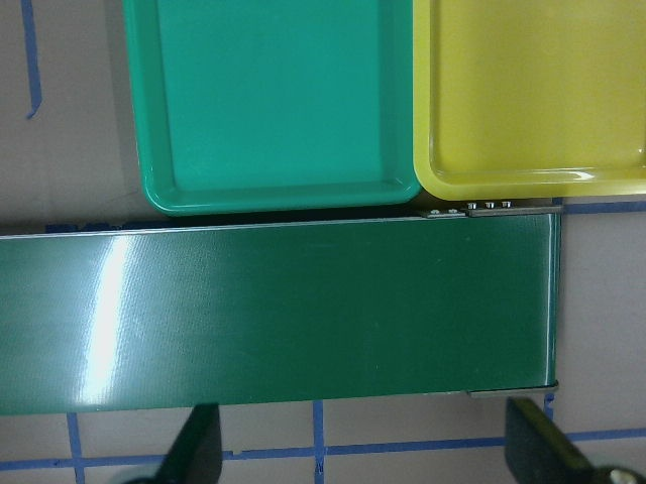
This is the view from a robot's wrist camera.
Question: Estimate depth: point (294, 155).
Answer: 43.2cm.

Question: Depth of point (621, 413) from the viewer?
Answer: I'd estimate 48.5cm.

Question: whether point (309, 229) is farther from the viewer than point (454, 463)
Answer: no

Question: I want to know how far point (396, 448) is from the camera.
Answer: The depth is 48.0cm.

Question: How much distance separates the camera from point (603, 41)?
Answer: That's 42.7cm.

